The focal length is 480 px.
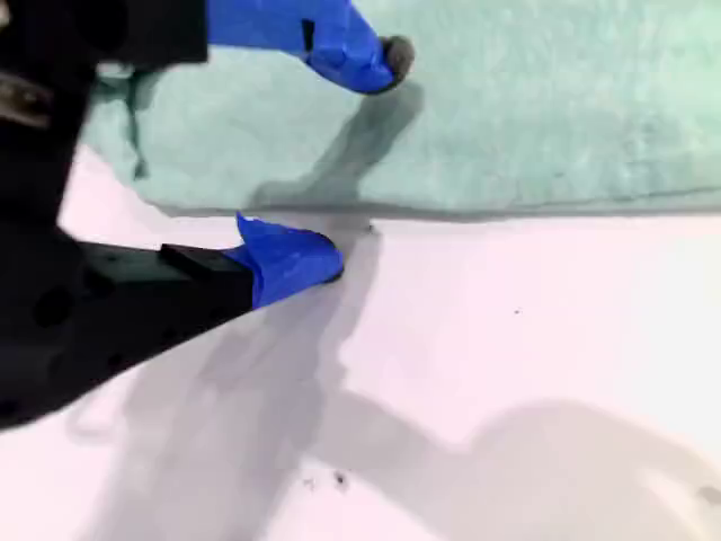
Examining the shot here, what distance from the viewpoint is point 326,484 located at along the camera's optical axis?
124 millimetres

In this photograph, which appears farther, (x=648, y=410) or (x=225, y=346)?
(x=225, y=346)

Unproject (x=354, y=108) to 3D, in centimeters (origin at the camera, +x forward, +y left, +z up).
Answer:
(15.7, 1.0, 5.4)

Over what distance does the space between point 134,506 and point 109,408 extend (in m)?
0.035

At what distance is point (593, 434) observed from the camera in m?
0.107

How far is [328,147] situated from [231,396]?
0.090 metres

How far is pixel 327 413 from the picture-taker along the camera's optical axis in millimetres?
131

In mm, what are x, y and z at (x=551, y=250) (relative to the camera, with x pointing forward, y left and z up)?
(125, -43, 3)

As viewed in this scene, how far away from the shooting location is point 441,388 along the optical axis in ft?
0.401

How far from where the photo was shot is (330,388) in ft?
0.438

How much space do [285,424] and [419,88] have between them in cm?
11.5

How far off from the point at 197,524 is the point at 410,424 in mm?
65

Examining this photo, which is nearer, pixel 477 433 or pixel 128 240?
pixel 477 433

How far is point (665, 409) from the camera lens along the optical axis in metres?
0.104

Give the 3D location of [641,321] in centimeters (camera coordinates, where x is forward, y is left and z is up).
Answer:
(11.2, -5.8, -1.5)

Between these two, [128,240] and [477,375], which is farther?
[128,240]

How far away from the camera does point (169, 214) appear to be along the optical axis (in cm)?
18.1

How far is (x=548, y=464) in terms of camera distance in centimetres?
10.8

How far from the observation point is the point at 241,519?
0.420 ft
